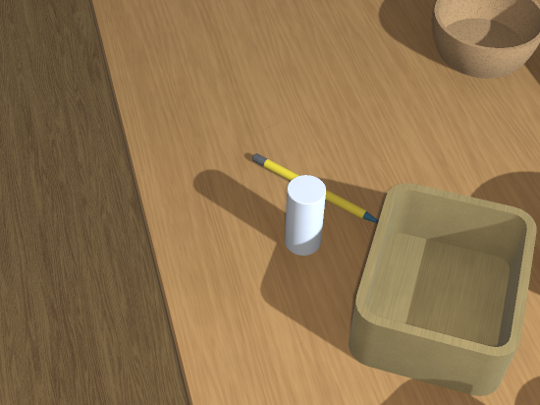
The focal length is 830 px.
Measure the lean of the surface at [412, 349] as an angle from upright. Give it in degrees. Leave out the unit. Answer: 0
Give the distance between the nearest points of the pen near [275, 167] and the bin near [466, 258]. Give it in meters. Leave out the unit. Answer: 0.004
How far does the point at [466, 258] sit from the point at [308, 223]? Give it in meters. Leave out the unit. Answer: 0.137
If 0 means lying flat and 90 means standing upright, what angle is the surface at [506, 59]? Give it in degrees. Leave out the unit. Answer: 82
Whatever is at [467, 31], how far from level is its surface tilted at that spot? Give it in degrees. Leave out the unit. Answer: 0
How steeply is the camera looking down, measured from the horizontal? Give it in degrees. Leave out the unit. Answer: 50
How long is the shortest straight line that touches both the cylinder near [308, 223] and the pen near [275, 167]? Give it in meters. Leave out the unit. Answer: 0.033
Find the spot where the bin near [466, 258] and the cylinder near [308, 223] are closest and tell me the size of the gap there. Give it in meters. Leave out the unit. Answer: 0.045
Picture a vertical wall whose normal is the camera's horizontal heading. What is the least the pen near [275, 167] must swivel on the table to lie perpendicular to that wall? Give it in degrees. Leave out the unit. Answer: 56
